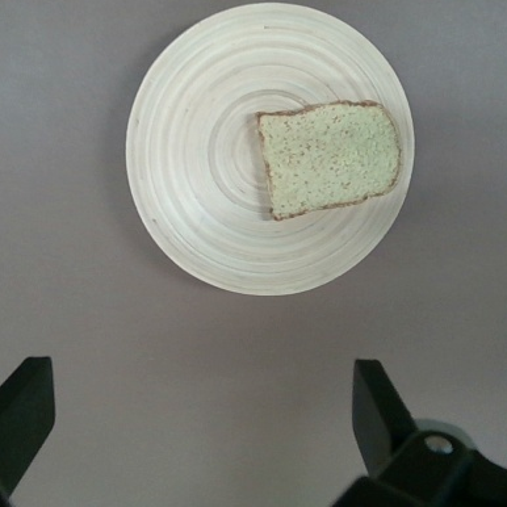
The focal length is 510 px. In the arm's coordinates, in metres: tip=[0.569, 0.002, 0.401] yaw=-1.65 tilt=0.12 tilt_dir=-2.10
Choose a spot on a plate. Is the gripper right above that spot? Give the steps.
Plate: pixel (259, 57)
Going straight down, the gripper lands at: (186, 206)
Offset right in the picture ≈ 0.080 m
Offset up in the picture ≈ 0.154 m
Picture right, in the arm's axes = (cos(yaw), sin(yaw)) = (cos(-1.65), sin(-1.65)) = (-0.079, -0.997)
Picture up, in the arm's axes = (-sin(yaw), cos(yaw)) = (0.997, -0.079)
Move = offset right * picture right + offset up * picture up = 0.080 * (-0.079, -0.997) + 0.154 * (0.997, -0.079) = (0.147, -0.092) m
Target = tip + move = (0.569, 0.002) + (0.147, -0.092) = (0.716, -0.090) m
Length of the move = sqrt(0.147^2 + (-0.092)^2) = 0.173 m
Lined up (within 0.02 m)? 0.173 >= 0.02, so no
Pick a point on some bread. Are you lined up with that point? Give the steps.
Bread: pixel (331, 155)
Going straight down, the gripper lands at: (186, 206)
Offset right in the picture ≈ 0.153 m
Offset up in the picture ≈ 0.050 m
Picture right, in the arm's axes = (cos(yaw), sin(yaw)) = (cos(-1.65), sin(-1.65)) = (-0.079, -0.997)
Picture up, in the arm's axes = (-sin(yaw), cos(yaw)) = (0.997, -0.079)
Move = offset right * picture right + offset up * picture up = 0.153 * (-0.079, -0.997) + 0.050 * (0.997, -0.079) = (0.038, -0.156) m
Target = tip + move = (0.569, 0.002) + (0.038, -0.156) = (0.607, -0.154) m
Length of the move = sqrt(0.038^2 + (-0.156)^2) = 0.161 m
Lined up (within 0.02 m)? 0.161 >= 0.02, so no
